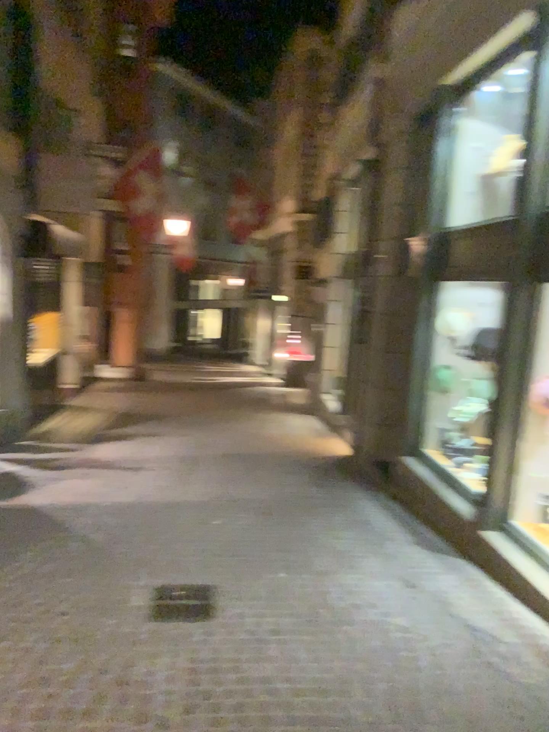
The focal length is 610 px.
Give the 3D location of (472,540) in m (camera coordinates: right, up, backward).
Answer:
(1.50, -1.38, -4.58)

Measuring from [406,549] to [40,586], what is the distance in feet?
8.86

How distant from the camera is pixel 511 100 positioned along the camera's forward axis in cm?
457

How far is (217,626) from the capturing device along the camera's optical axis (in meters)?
3.43

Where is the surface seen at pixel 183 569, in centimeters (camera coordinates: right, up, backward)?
(-62, -146, -420)

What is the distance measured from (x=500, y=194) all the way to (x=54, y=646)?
415 centimetres

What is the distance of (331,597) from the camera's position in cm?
386

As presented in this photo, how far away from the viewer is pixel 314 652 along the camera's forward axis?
3.19 metres

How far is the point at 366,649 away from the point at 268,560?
4.32 ft

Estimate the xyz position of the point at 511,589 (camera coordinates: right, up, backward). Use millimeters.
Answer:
(1567, -1519, -3990)

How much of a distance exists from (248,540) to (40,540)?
1.57m

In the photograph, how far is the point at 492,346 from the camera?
183 inches

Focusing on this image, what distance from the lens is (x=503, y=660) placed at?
3184mm

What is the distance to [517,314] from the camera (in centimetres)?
438

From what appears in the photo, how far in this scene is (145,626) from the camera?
3.39 metres

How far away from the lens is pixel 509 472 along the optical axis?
4621 mm
